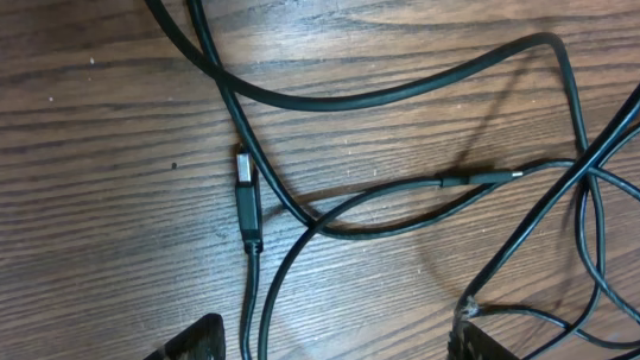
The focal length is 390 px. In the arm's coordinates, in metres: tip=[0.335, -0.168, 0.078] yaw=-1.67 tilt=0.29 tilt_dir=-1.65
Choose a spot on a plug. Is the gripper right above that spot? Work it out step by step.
Plug: pixel (245, 200)
Where the gripper would land: (286, 197)
Error right in the image ~ -0.017 m
Error up in the image ~ 0.001 m
Image right, in the arm's axes = (cos(yaw), sin(yaw)) = (cos(-1.67), sin(-1.67)) = (-0.099, -0.995)
Image up, in the arm's axes = (-sin(yaw), cos(yaw)) = (0.995, -0.099)
Move = error right * image right + error up * image up = -0.017 * (-0.099, -0.995) + 0.001 * (0.995, -0.099) = (0.003, 0.017) m
Target = tip + move = (0.335, -0.168) + (0.003, 0.017) = (0.338, -0.151) m
Length of the move = sqrt(0.003**2 + 0.017**2) = 0.017 m
Lined up (within 0.02 m)? 0.017 < 0.02, so yes
